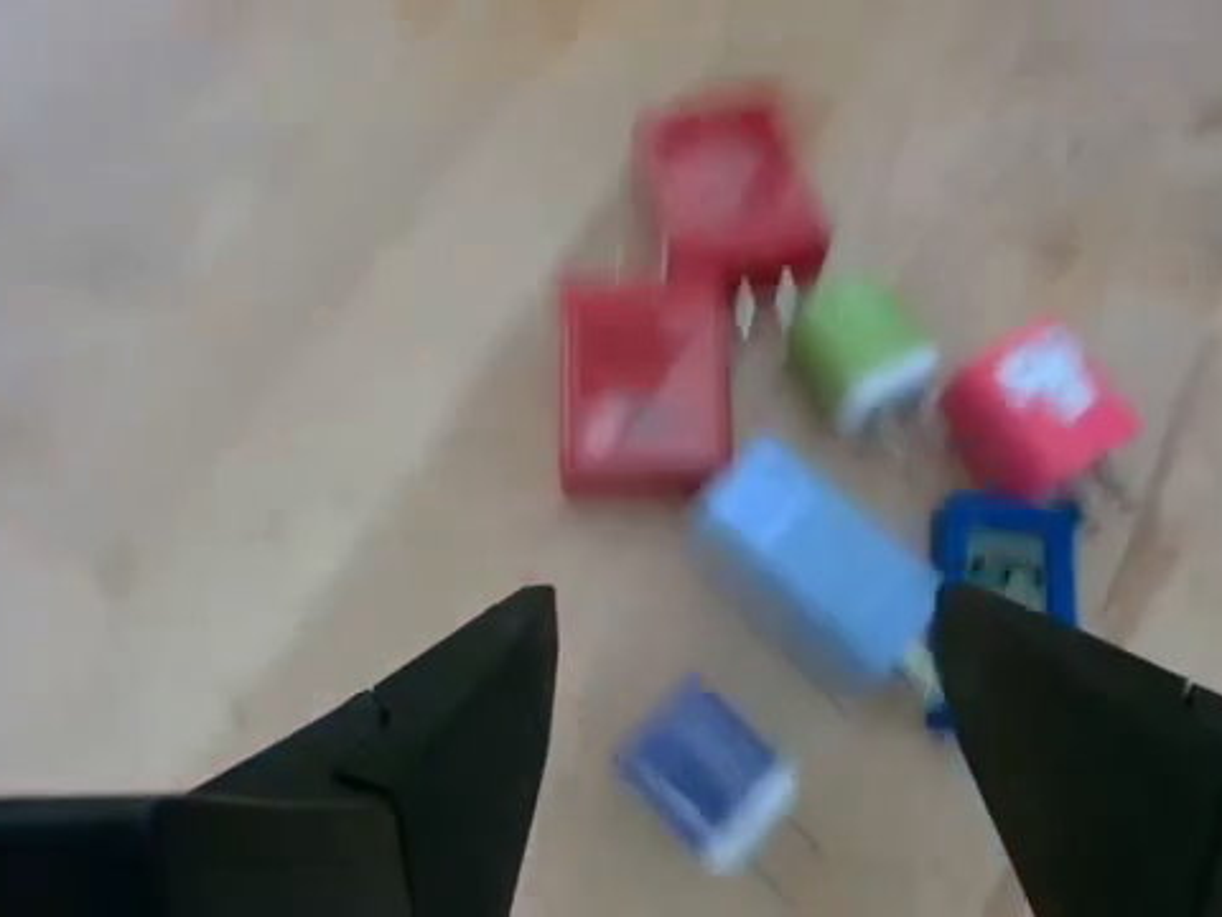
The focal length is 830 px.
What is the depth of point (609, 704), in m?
0.214
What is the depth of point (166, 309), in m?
0.245
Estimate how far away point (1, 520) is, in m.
0.222
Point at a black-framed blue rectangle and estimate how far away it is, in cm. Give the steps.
Pixel: (1004, 551)
Edge pixels: (931, 546), (1075, 564)
Span in pixels = sqrt((1075 - 931)^2 + (564 - 546)^2) = 145 px
True span: about 3.7 cm
Distance from the camera = focal length * true span / span in pixels = 830 * 3.7 / 145 = 21.2 cm
